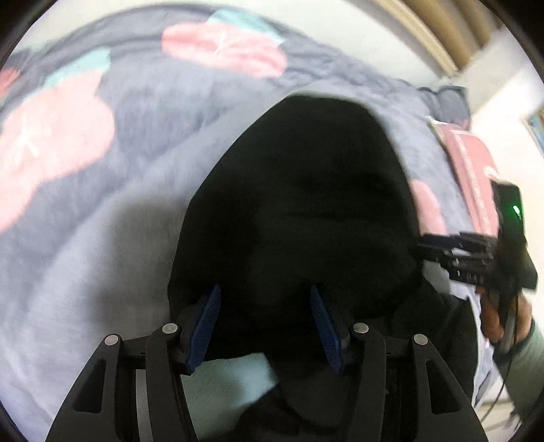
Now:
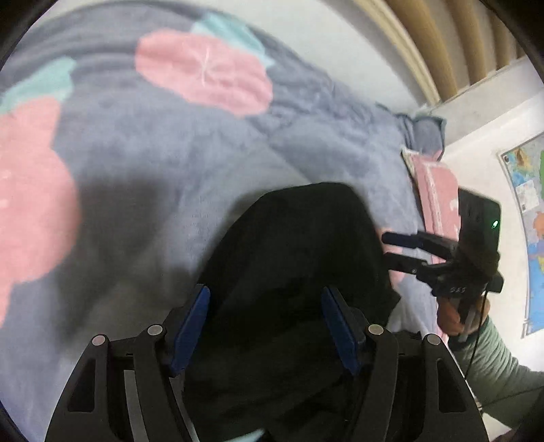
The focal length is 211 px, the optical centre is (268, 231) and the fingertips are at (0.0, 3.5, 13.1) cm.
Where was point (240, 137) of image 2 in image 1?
[257, 88]
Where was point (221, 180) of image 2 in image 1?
[240, 113]
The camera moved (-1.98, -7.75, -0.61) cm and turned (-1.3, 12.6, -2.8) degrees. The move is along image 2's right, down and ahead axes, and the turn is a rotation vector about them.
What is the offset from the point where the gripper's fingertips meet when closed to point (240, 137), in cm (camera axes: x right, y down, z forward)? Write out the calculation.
In image 1: (257, 88)
Lens distortion: too large to triangulate
Depth by eye ≈ 21.4 cm
Right of the camera ≈ -3.0 cm
Down from the camera ≈ -10.3 cm
Offset = (right, down, depth) - fingertips = (-3.0, -10.3, 21.4) - (0.0, 3.5, 13.1) = (-3.0, -13.8, 8.3) cm
Between the fingers? no
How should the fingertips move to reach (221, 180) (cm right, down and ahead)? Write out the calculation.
In image 1: (240, 113)
Lens distortion: too large to triangulate
Depth by eye ≈ 18.5 cm
Right of the camera ≈ -4.2 cm
Down from the camera ≈ -4.7 cm
Offset = (right, down, depth) - fingertips = (-4.2, -4.7, 18.5) - (0.0, 3.5, 13.1) = (-4.2, -8.2, 5.4) cm
Between the fingers? no
